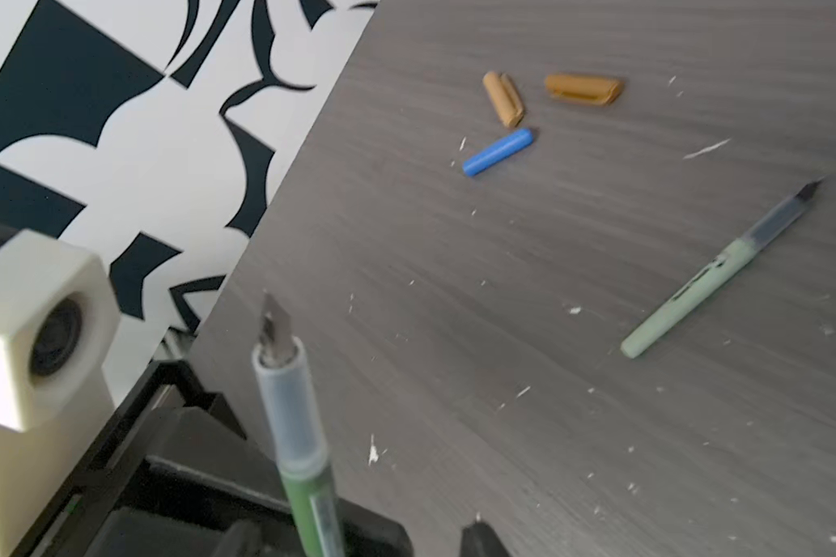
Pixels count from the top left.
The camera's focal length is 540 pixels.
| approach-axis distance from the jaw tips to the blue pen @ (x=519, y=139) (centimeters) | 33.8 |
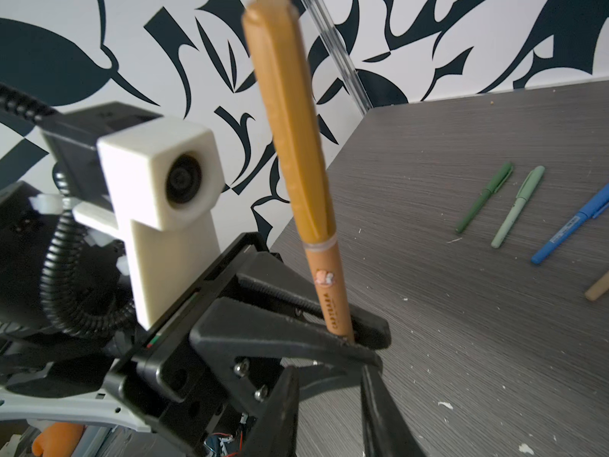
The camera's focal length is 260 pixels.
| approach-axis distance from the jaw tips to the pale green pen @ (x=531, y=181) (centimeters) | 29.9 |
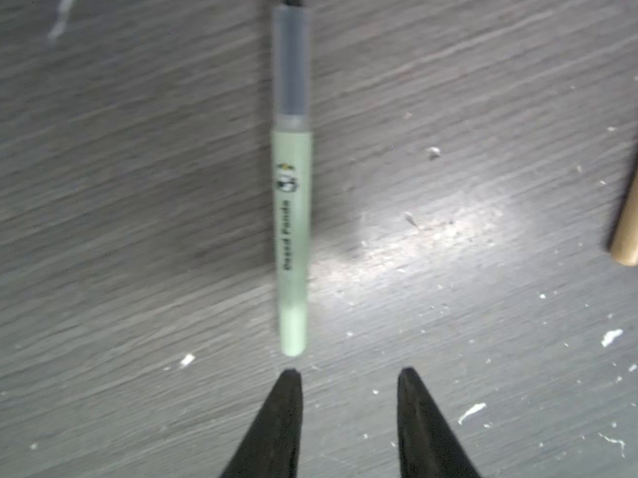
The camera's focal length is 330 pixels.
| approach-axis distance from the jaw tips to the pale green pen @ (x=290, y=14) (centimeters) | 3.7 |
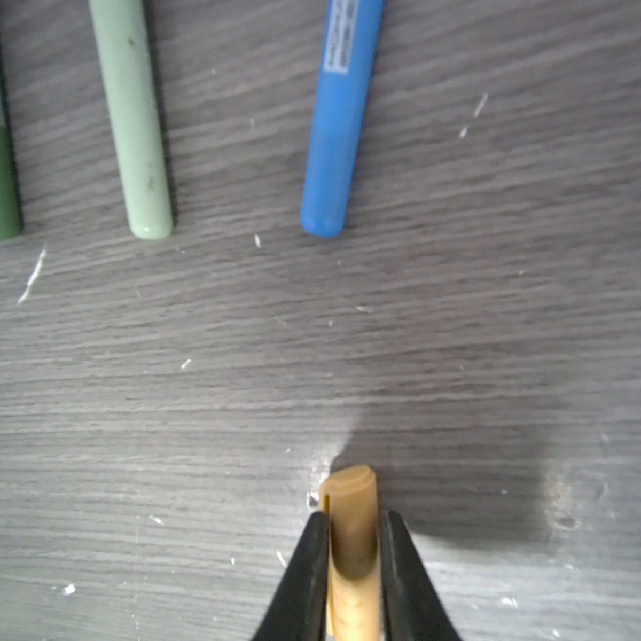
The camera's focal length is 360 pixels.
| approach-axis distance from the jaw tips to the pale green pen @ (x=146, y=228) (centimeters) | 3.5 |
